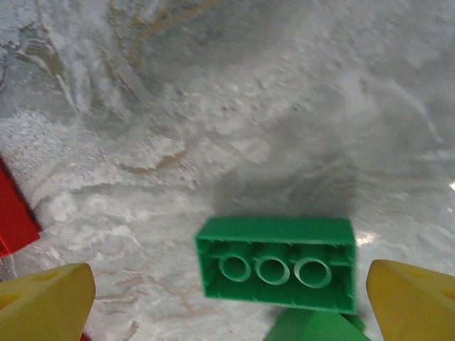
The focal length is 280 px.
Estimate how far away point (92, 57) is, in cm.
13.5
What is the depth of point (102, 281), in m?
0.175
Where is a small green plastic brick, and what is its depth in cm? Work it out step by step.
Pixel: (286, 262)
Endpoints: (199, 265), (354, 266)
Size in the image = sqrt((354 - 199)**2 + (266 - 265)**2) = 155 px
Actual size ~ 6.2 cm
Depth = focal length * actual size / size in the image = 280 * 6.2 / 155 = 11.2 cm
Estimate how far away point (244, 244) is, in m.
0.121
